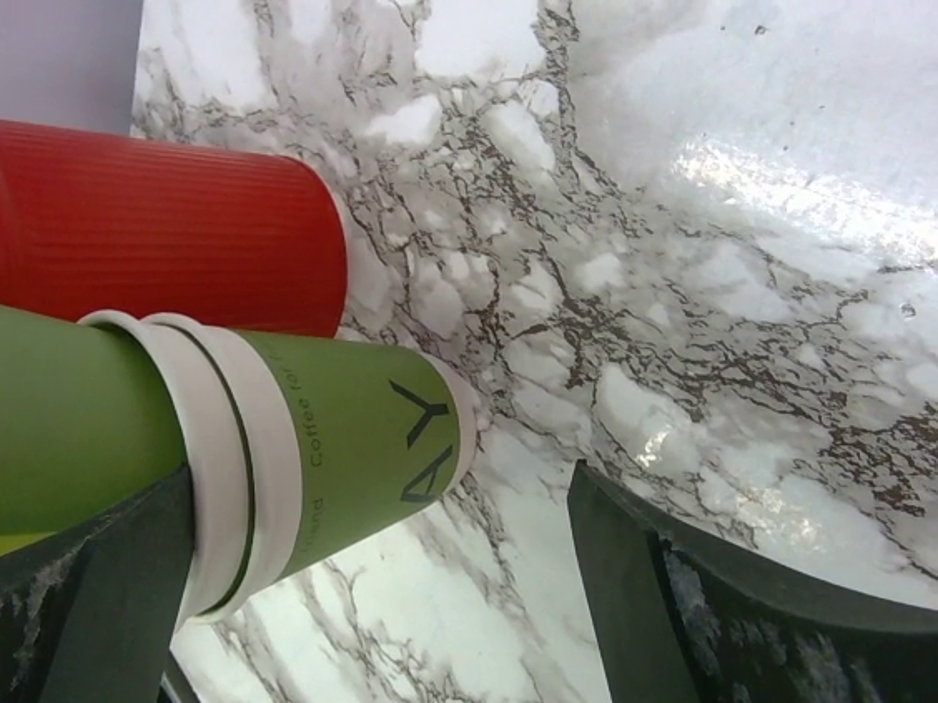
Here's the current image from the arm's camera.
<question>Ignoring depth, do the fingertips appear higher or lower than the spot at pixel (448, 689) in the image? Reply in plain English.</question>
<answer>In the image, the fingertips appear higher than the spot at pixel (448, 689).</answer>
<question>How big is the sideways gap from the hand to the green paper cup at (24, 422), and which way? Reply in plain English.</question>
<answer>7.0 cm left to line up with the green paper cup at (24, 422).</answer>
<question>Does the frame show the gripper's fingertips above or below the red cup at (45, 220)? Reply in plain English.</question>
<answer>The gripper's fingertips appear below the red cup at (45, 220) in the frame.</answer>
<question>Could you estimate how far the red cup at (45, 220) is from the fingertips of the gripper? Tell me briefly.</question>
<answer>My estimate: 14.5 cm.</answer>
